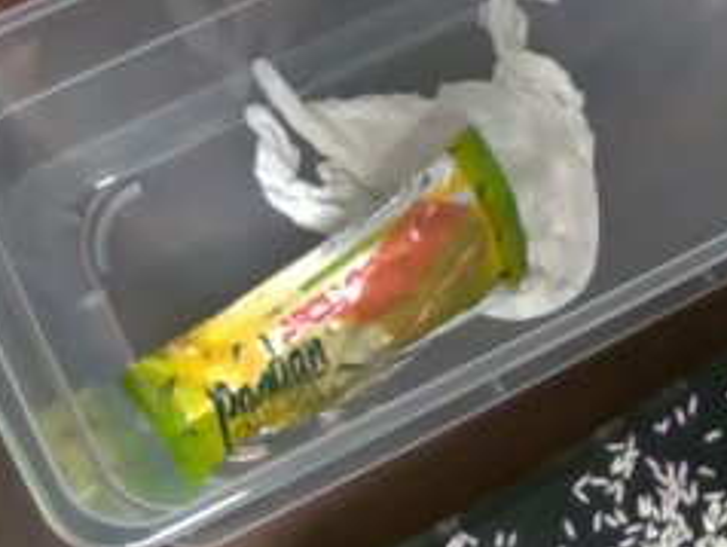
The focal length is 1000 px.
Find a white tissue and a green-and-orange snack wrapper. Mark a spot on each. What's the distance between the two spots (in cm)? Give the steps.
White tissue: at (377, 132), depth: about 31.7 cm
Green-and-orange snack wrapper: at (316, 331), depth: about 30.8 cm
Difference across the image: about 6.6 cm
Depth difference = 31.7 - 30.8 = 0.9 cm
Straight-line distance = sqrt(difference across the image^2 + depth difference^2) = sqrt(6.6^2 + 0.9^2) = 6.7 cm
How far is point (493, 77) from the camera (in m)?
0.336
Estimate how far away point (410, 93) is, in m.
0.350
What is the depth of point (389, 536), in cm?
32.9
